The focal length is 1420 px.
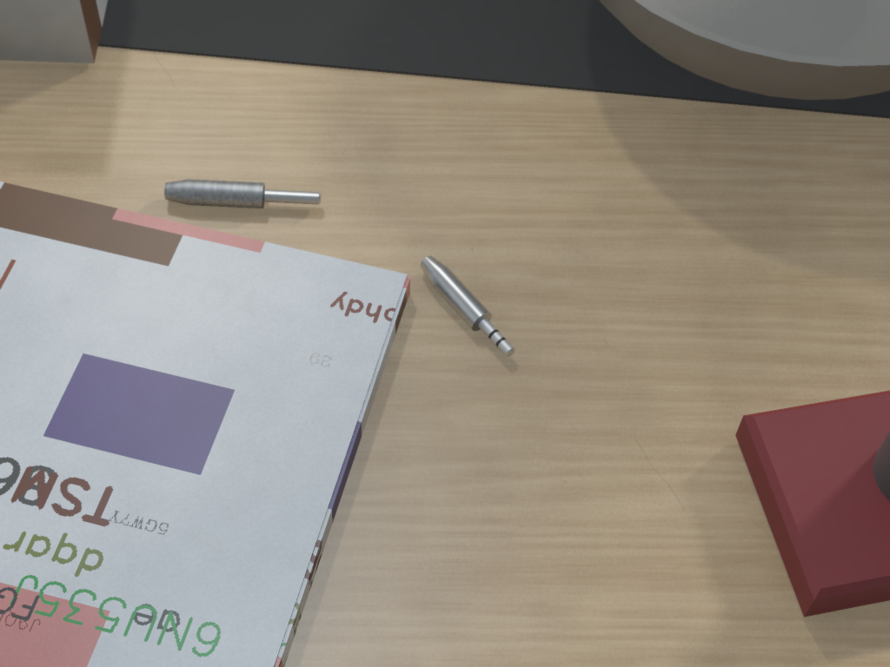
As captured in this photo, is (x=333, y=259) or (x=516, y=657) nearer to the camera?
(x=516, y=657)

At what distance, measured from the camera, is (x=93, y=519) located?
0.377 metres

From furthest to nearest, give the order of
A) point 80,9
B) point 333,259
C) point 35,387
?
1. point 80,9
2. point 333,259
3. point 35,387

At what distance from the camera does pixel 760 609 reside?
379 millimetres

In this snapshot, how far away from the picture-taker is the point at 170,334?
0.411 meters

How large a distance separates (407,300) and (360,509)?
72 mm

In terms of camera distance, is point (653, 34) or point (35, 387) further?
point (653, 34)

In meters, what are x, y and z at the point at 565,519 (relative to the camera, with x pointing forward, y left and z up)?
(0.392, -0.033, -0.051)

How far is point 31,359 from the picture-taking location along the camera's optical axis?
0.404m

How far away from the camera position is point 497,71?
48.6cm

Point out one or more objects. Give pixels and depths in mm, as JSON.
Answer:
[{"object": "plug", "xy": [233, 194], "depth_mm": 444}]

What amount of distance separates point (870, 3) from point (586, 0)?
10.1cm

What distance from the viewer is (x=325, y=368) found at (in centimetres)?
40.6

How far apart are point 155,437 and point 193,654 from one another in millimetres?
65

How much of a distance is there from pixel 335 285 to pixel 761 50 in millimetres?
145

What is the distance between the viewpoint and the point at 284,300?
16.50 inches

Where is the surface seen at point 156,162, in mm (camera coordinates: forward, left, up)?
(459, 93, 55)

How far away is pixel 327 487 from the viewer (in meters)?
0.385
